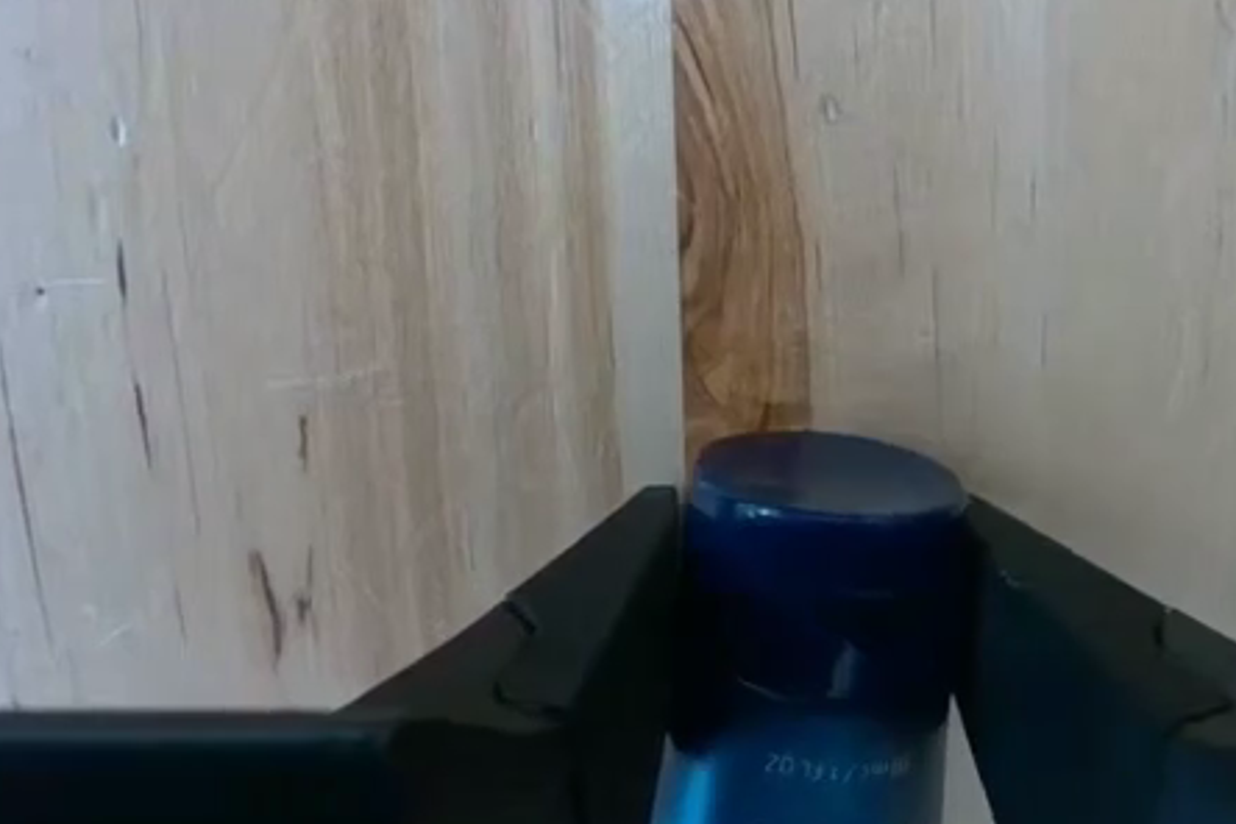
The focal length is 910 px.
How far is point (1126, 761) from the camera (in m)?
0.06
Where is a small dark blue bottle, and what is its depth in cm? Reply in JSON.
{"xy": [822, 519], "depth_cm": 8.7}
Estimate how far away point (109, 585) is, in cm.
11.0
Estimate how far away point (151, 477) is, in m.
0.11
